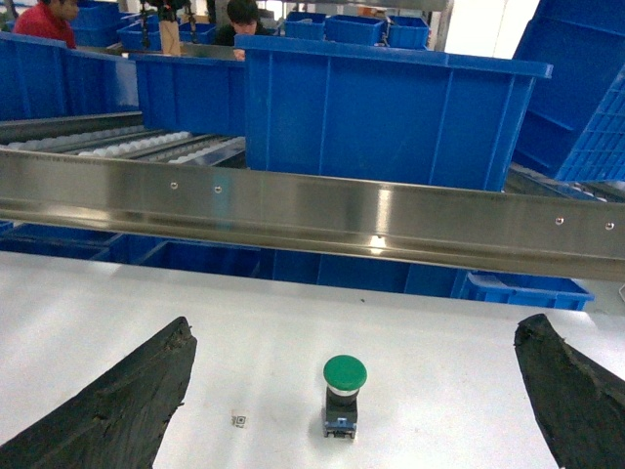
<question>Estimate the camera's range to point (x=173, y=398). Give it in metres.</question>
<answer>0.091 metres.</answer>
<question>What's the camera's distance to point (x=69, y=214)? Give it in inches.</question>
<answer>20.4 inches.</answer>
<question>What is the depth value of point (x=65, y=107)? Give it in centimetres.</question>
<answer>91.2 centimetres.</answer>
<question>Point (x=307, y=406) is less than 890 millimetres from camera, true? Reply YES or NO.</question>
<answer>YES.</answer>
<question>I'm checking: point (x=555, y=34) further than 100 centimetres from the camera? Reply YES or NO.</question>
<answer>NO.</answer>
